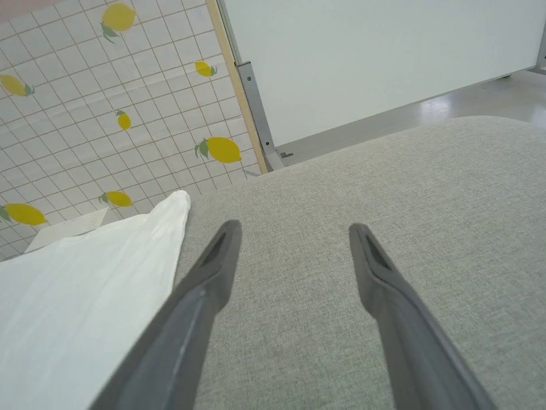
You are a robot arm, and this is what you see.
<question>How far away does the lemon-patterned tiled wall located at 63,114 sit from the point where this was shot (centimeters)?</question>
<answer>about 66.8 centimeters</answer>
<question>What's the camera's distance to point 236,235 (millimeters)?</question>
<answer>about 102 millimeters</answer>
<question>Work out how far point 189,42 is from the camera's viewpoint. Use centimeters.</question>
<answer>about 62.9 centimeters</answer>
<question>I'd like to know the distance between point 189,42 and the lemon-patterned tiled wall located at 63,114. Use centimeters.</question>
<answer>about 34.7 centimeters</answer>
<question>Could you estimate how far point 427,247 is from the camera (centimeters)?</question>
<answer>about 18.1 centimeters</answer>
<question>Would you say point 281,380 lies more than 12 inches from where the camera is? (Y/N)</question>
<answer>N</answer>
